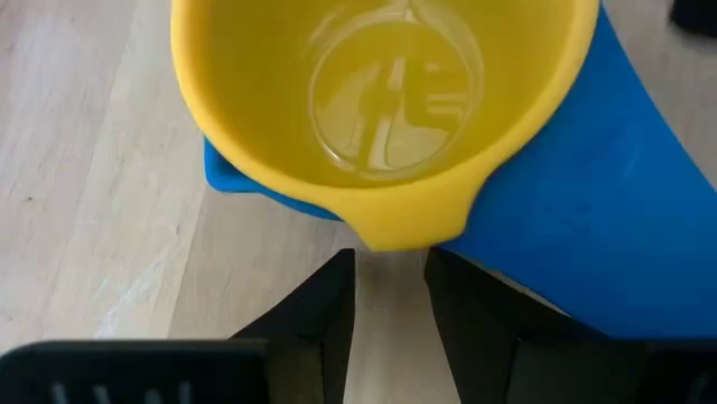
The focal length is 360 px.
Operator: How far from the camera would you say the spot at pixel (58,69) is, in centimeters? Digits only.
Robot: 12.1
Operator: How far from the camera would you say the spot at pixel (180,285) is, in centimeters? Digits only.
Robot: 11.0
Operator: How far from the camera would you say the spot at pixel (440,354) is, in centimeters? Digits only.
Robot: 9.8
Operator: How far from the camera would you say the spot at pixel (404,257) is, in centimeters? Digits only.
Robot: 10.2
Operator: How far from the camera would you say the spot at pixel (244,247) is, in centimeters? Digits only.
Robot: 10.8
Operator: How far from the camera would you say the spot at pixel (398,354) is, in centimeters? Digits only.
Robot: 10.0
